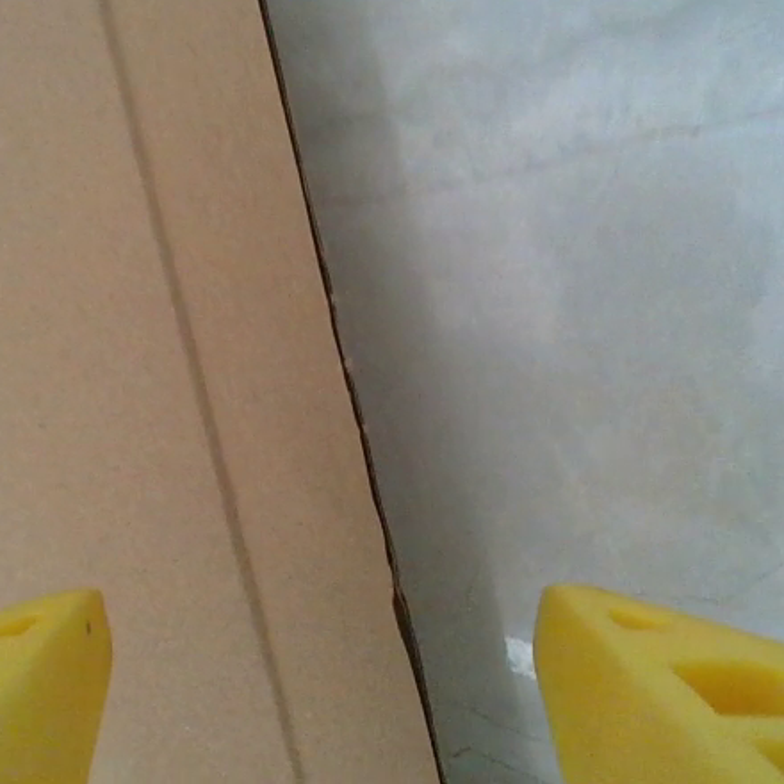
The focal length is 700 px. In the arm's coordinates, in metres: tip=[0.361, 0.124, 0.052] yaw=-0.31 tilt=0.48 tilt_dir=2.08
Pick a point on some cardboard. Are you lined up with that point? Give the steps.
Cardboard: at (45, 366)
Where the gripper would land: (392, 526)
Offset right in the image ≈ -0.077 m
Offset up in the image ≈ 0.026 m
Image right, in the arm's axes = (cos(yaw), sin(yaw)) = (cos(-0.31), sin(-0.31)) = (0.952, -0.305)
Image up, in the arm's axes = (-sin(yaw), cos(yaw)) = (0.305, 0.952)
Move = offset right · image right + offset up · image up = -0.077 · (0.952, -0.305) + 0.026 · (0.305, 0.952) = (-0.065, 0.048) m
Goal = tip + move = (0.361, 0.124) + (-0.065, 0.048) = (0.296, 0.172) m
Length of the move = √((-0.065)² + 0.048²) = 0.081 m
Lined up (within 0.02 m)? 0.081 ≥ 0.02, so no
